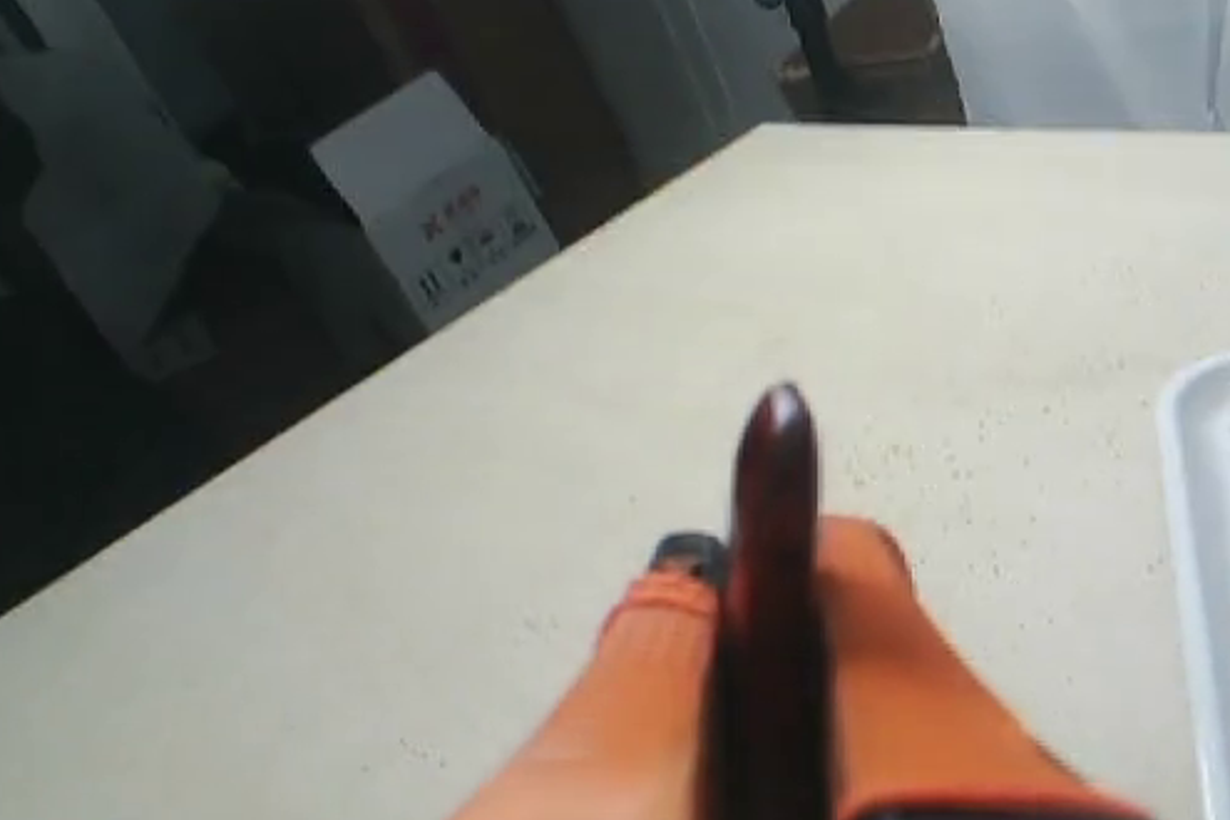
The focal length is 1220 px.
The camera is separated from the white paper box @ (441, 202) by 146.5 cm.
